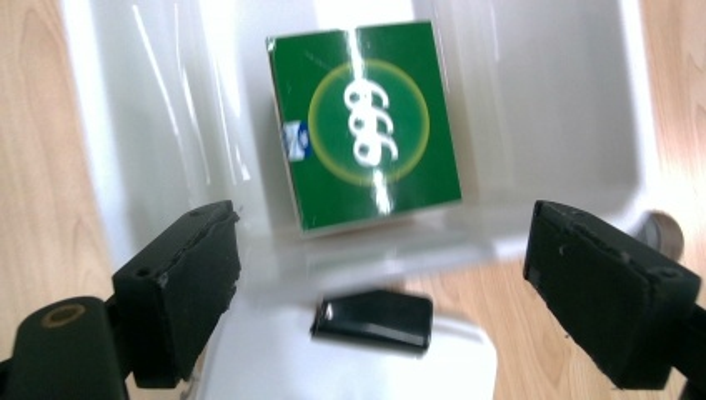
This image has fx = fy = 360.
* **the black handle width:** 35 mm
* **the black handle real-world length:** 69 mm
